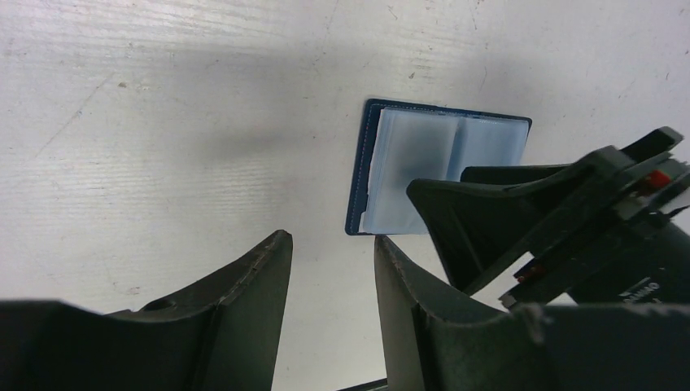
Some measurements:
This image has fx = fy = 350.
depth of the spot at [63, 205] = 20cm
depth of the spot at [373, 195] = 27cm
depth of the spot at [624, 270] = 15cm
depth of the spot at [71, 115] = 19cm
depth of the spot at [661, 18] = 32cm
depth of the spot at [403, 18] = 23cm
